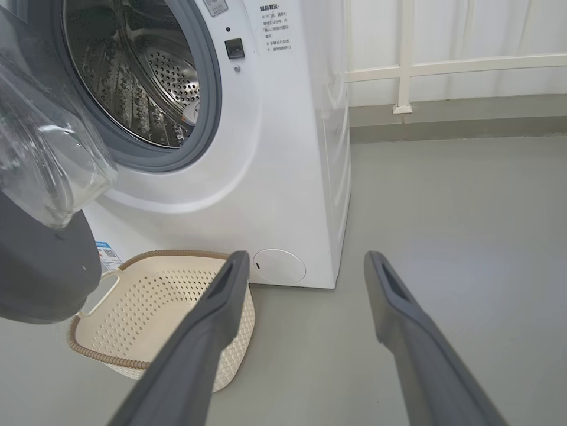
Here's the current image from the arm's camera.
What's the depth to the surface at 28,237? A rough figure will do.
9 inches

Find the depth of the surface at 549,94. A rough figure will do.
40 inches

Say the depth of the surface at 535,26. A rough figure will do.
34 inches

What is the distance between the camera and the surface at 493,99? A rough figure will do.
42 inches

